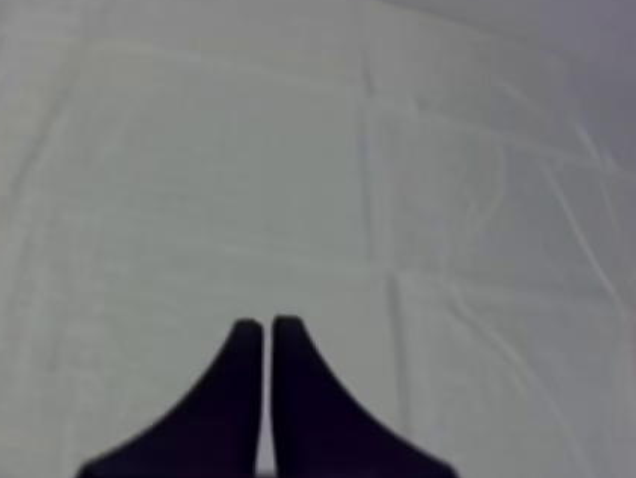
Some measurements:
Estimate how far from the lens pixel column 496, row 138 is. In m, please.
0.489 m

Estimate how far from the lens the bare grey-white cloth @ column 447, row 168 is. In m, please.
0.444 m

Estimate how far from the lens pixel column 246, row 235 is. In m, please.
0.350 m

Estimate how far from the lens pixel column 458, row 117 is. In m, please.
0.494 m

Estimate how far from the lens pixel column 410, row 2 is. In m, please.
0.607 m

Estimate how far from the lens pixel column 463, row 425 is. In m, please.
0.300 m

